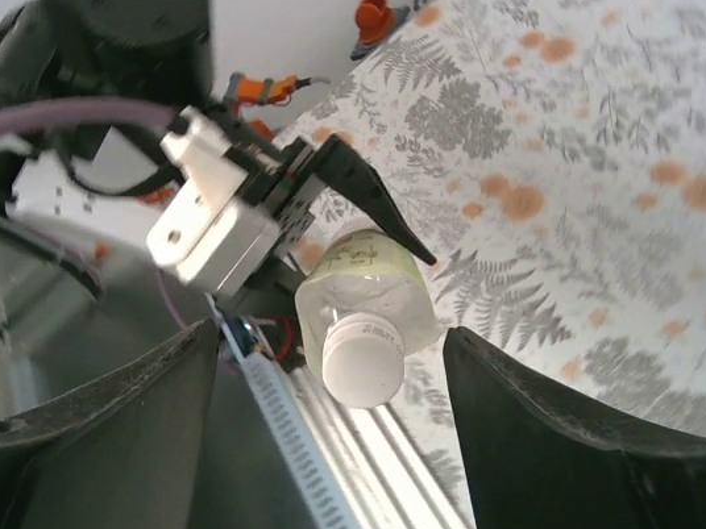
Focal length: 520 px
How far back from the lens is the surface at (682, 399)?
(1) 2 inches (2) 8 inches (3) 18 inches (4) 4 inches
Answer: (3)
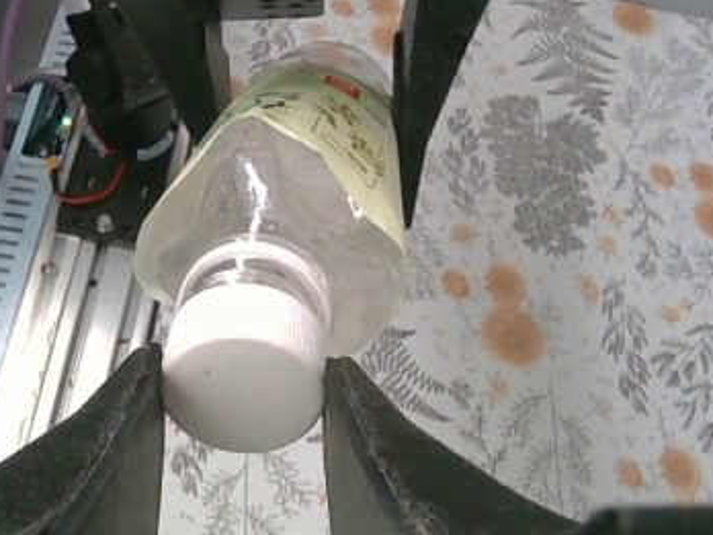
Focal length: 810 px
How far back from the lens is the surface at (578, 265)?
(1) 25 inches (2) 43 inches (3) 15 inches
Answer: (1)
